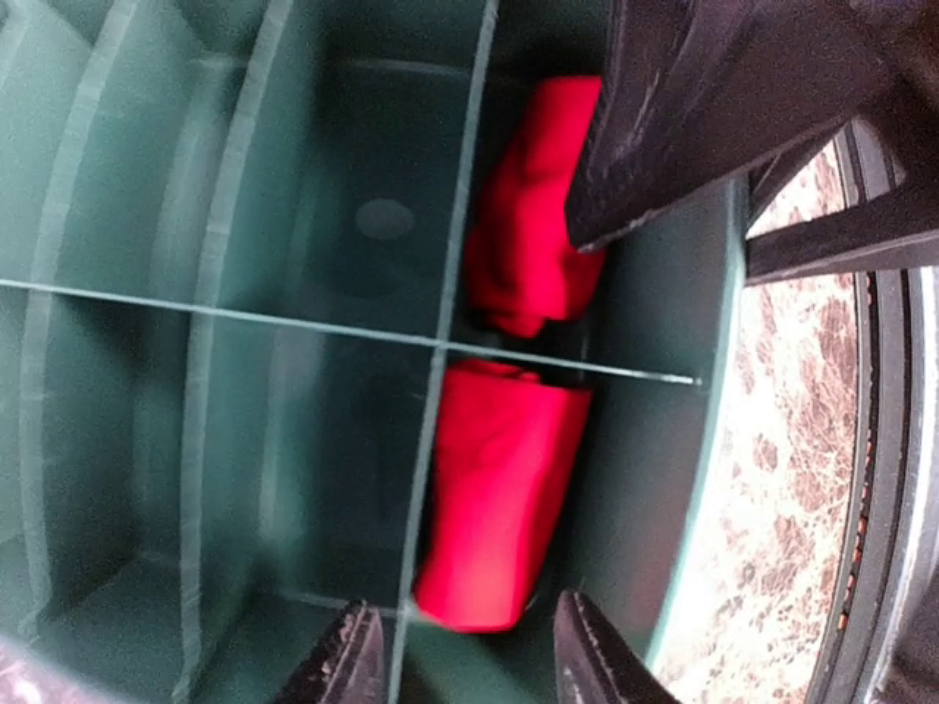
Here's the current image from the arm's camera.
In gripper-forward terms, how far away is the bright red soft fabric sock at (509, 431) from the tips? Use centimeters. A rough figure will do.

6 centimeters

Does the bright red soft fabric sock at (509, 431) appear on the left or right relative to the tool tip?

Right

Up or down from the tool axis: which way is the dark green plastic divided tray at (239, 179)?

Up

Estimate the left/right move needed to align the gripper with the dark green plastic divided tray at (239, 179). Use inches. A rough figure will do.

Left 2 inches

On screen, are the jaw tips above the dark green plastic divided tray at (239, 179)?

No

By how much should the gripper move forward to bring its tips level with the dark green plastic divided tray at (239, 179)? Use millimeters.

62 millimeters

